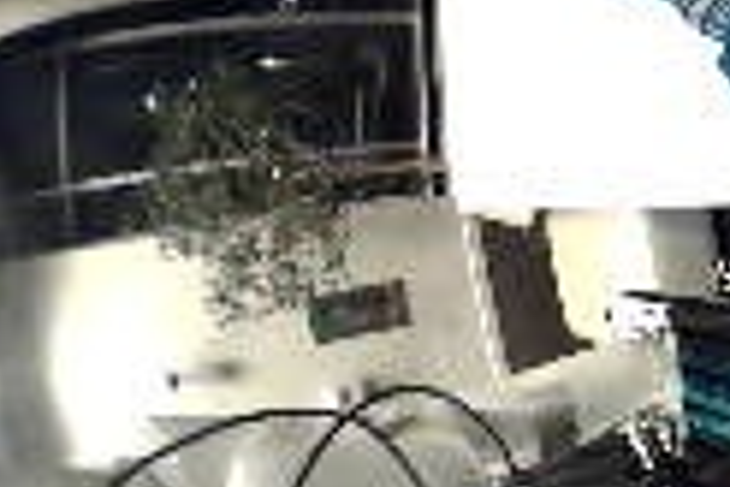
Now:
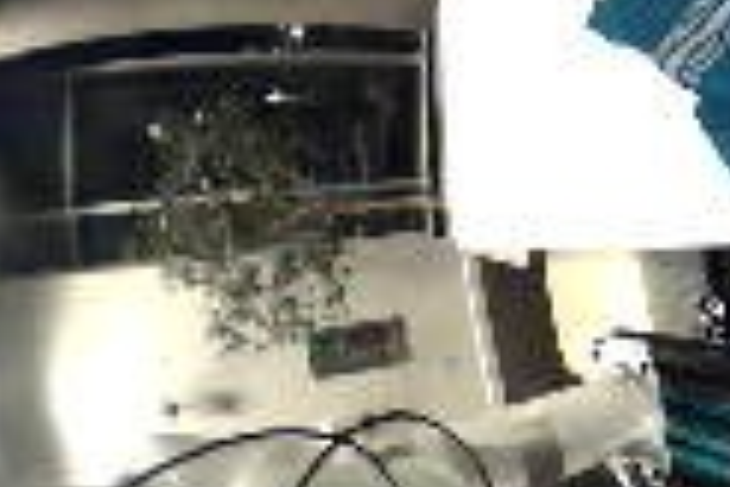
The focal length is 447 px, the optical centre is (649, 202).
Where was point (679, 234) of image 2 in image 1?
[688, 192]
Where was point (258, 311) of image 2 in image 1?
[257, 279]
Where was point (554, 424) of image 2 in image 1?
[568, 389]
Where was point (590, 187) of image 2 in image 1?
[601, 143]
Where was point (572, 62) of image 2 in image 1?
[584, 8]
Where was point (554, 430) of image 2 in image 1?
[569, 395]
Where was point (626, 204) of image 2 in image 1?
[639, 161]
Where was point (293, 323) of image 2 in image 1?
[293, 289]
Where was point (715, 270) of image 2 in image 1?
[720, 231]
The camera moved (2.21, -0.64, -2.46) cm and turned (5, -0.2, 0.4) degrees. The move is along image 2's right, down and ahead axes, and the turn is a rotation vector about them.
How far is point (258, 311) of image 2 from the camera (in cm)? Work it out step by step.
Match in image 1: (257, 279)
Lens distortion: too large to triangulate
Depth ≈ 169.9 cm
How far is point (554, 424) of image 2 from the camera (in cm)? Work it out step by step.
Match in image 1: (568, 389)
Lens distortion: too large to triangulate
Depth ≈ 44.6 cm
